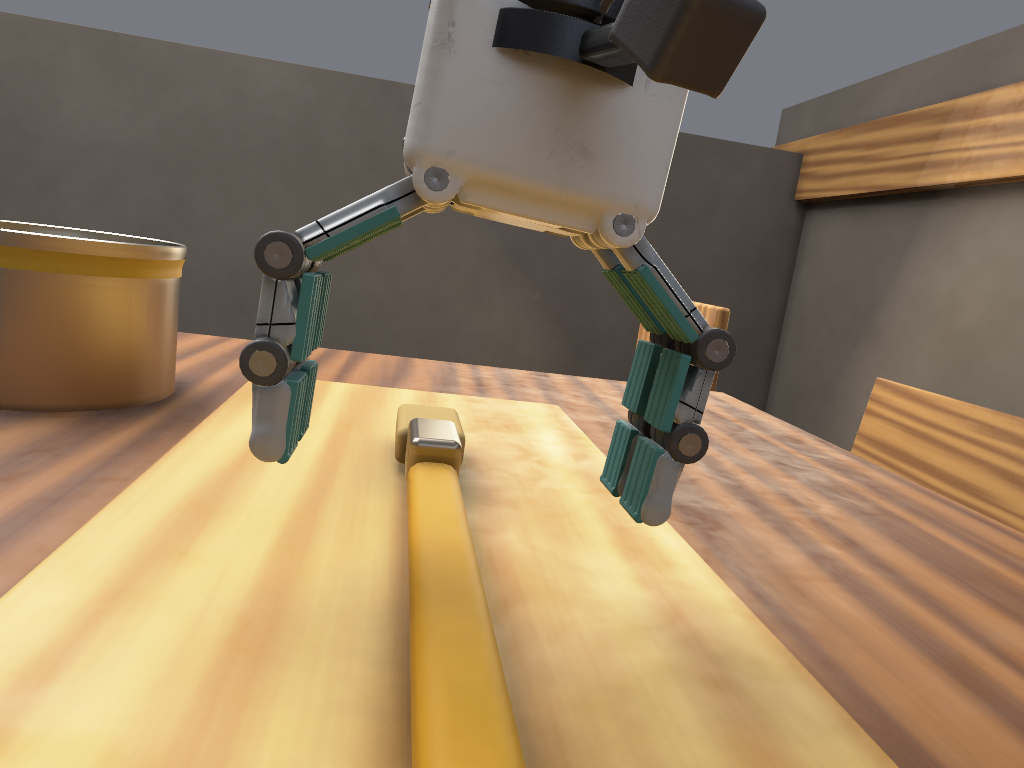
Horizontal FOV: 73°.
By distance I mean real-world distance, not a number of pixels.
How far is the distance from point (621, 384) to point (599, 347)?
4.217ft

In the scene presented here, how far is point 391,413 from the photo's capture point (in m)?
0.537

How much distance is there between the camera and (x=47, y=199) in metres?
1.972

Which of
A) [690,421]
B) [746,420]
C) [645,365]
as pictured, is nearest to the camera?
[690,421]

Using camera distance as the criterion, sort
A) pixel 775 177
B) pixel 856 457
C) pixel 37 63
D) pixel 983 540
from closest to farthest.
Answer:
pixel 983 540 → pixel 856 457 → pixel 37 63 → pixel 775 177

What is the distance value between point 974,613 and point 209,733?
0.400m

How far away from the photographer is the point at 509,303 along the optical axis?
2225 millimetres

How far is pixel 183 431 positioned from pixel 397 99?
1.771m

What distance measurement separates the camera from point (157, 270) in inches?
22.19

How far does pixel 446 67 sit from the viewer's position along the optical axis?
209mm

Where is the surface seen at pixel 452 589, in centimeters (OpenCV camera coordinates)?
(-2.0, 6.8, 23.0)

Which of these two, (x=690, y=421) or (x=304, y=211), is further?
(x=304, y=211)

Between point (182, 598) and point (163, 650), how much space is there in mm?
31

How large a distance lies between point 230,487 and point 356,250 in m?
1.868

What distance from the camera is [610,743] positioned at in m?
0.196

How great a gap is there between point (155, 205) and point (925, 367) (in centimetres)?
212.8

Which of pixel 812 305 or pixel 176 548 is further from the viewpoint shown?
pixel 812 305

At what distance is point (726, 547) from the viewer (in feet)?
1.439

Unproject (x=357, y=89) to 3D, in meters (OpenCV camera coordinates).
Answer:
(-0.451, -0.860, 2.036)

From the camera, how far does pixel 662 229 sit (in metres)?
2.251

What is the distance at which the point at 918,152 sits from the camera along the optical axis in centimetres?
175.4

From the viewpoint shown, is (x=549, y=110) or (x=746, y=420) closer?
(x=549, y=110)

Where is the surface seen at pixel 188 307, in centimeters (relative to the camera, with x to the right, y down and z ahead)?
(-96.7, -22.9, 208.4)
